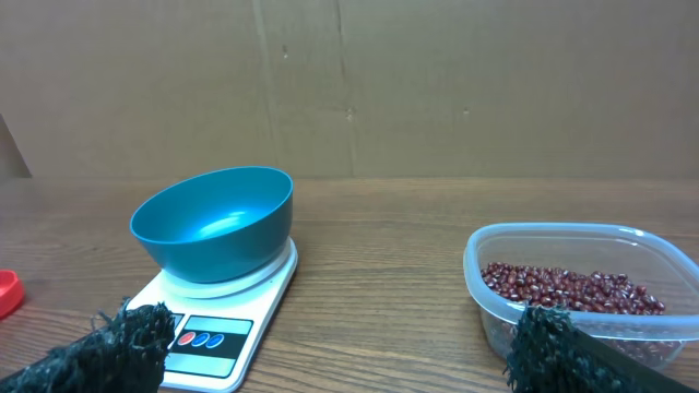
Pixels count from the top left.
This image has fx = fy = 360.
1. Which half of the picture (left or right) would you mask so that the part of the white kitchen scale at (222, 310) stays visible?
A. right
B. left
A
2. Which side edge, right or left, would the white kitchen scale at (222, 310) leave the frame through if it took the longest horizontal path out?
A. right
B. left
A
